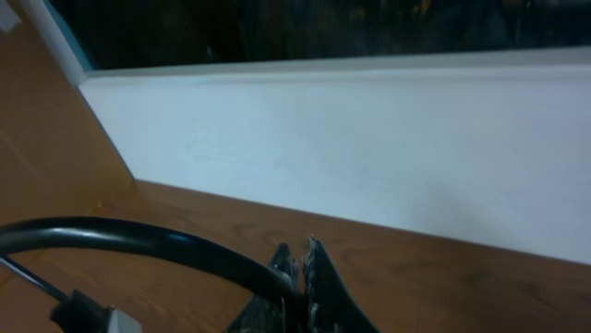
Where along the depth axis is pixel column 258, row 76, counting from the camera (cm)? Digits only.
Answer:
60.7
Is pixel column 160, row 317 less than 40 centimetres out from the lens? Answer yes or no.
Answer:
No.
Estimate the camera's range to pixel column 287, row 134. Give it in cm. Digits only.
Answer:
65.0
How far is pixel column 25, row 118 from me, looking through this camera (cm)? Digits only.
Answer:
79.4
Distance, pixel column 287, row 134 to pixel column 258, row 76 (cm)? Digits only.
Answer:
13.5
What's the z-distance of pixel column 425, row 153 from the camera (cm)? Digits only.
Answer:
53.9
